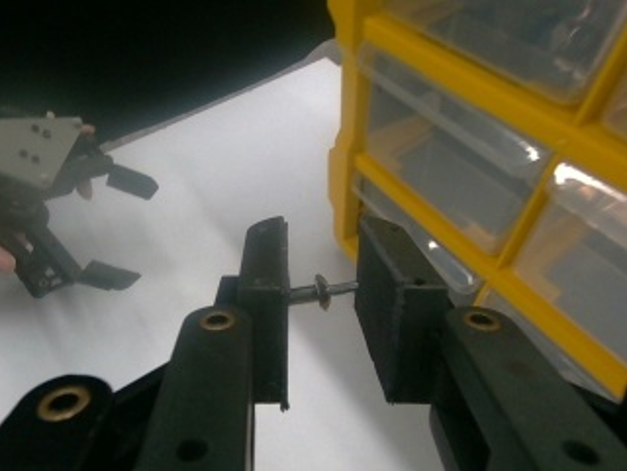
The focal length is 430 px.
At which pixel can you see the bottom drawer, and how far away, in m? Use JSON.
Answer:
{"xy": [451, 267], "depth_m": 0.265}

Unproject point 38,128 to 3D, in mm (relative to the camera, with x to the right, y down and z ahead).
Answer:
(-177, -69, 259)

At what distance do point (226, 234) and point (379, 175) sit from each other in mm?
183

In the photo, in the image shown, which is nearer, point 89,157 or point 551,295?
point 551,295

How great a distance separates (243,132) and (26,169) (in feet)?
0.933

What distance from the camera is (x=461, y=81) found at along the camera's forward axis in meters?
0.195

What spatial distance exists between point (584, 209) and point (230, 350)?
163 mm

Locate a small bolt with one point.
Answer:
(320, 289)

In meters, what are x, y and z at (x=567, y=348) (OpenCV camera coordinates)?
(0.124, 0.055, 0.217)

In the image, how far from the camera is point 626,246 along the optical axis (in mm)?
167

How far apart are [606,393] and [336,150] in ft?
0.682

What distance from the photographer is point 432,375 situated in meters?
0.080

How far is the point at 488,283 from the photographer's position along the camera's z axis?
245mm

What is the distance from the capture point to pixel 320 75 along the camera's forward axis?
0.568 m

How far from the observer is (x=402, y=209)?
284 millimetres

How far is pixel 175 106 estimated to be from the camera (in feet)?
1.778

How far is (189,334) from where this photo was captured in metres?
0.066

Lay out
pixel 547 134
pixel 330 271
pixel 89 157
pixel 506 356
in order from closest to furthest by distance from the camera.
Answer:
pixel 506 356 < pixel 547 134 < pixel 89 157 < pixel 330 271

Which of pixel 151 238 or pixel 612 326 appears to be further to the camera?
pixel 151 238
